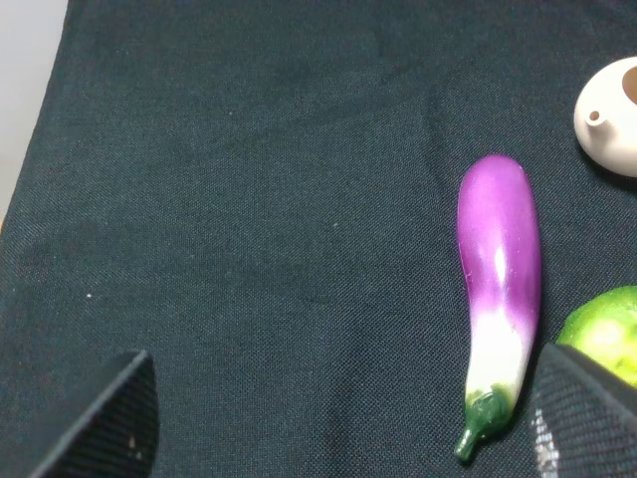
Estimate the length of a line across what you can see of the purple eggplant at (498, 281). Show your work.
Physical span ≈ 17.8 cm
Opposite edges: (497, 431), (499, 156)
Span in pixels = √((499 − 497)² + (431 − 156)²) = 275 px
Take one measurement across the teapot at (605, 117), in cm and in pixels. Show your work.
Physical span ≈ 7.0 cm
Opposite edges: (605, 67), (605, 167)
Span in pixels = 167 − 67 = 100 px
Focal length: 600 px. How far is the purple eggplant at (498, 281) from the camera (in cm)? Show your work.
Depth = focal length × physical span ÷ span in pixels = 600 × 17.8 ÷ 275 = 38.8 cm
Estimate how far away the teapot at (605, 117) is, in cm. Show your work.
Depth = focal length × physical span ÷ span in pixels = 600 × 7.0 ÷ 100 = 42.0 cm
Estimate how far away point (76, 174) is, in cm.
45.0
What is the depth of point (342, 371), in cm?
36.6
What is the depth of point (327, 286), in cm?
39.6
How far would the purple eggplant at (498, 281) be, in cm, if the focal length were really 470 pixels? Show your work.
Depth = focal length × physical span ÷ span in pixels = 470 × 17.8 ÷ 275 = 30.4 cm
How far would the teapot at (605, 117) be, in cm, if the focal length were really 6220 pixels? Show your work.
Depth = focal length × physical span ÷ span in pixels = 6220 × 7.0 ÷ 100 = 435.4 cm
